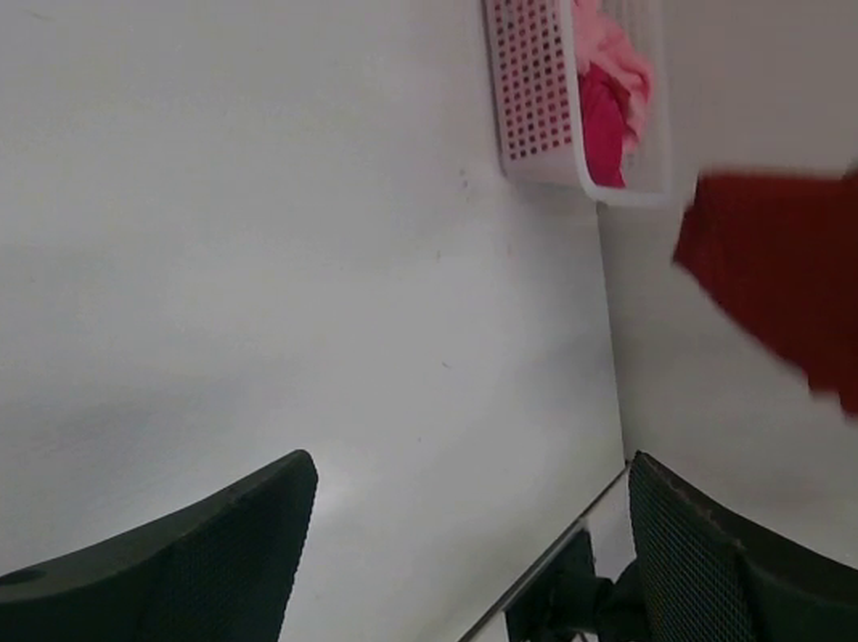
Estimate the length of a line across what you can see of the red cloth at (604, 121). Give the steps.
Physical size: about 11.5 cm
Opposite edges: (604, 73), (604, 185)
Size in pixels = 185 - 73 = 112 px
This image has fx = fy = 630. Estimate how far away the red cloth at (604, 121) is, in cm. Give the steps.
Distance from the camera = focal length * physical size / size in pixels = 630 * 11.5 / 112 = 64.7 cm
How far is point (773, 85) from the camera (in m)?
0.700
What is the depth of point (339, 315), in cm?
45.2
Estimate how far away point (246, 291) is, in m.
0.386
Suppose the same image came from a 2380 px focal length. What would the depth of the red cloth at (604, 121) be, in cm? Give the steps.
Distance from the camera = focal length * physical size / size in pixels = 2380 * 11.5 / 112 = 244.4 cm
